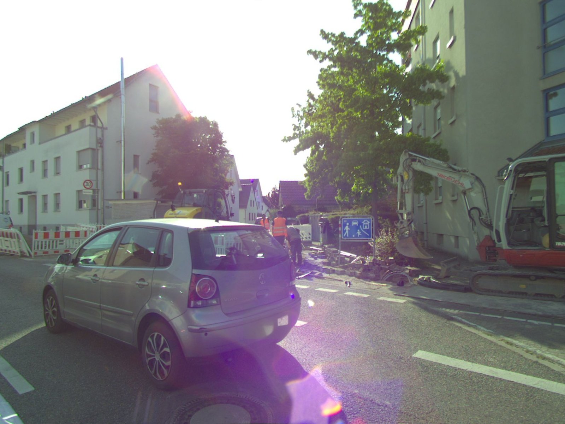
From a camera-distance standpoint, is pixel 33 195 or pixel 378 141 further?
pixel 33 195

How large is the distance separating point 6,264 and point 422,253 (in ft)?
45.5

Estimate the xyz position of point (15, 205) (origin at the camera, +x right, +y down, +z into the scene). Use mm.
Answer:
(-24958, -603, 31480)

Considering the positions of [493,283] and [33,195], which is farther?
[33,195]

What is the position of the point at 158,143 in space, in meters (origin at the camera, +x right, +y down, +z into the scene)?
(-9.98, -5.31, 27.72)

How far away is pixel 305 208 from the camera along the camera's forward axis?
96.4ft

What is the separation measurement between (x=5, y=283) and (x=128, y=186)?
1803 centimetres

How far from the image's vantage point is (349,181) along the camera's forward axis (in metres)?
14.1

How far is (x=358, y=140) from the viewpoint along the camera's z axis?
1307 cm

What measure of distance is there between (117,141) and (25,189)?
1252 centimetres

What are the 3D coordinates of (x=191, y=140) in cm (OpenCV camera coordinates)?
(-663, -507, 2544)

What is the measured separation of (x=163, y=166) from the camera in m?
24.6

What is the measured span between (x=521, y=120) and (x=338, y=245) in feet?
25.9

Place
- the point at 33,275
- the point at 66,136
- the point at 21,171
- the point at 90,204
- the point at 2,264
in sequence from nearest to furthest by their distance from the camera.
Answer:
the point at 33,275, the point at 2,264, the point at 90,204, the point at 66,136, the point at 21,171

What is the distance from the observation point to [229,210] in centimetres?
1470

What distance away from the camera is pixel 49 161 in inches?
1064

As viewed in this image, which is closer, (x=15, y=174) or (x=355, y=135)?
(x=355, y=135)

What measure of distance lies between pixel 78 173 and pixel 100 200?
289 centimetres

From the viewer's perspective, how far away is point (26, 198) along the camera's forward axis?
29653mm

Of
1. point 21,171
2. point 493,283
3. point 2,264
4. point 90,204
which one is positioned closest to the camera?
point 493,283

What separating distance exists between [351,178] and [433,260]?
5.99 meters

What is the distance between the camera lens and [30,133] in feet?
97.3

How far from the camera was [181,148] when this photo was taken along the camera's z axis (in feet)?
83.3
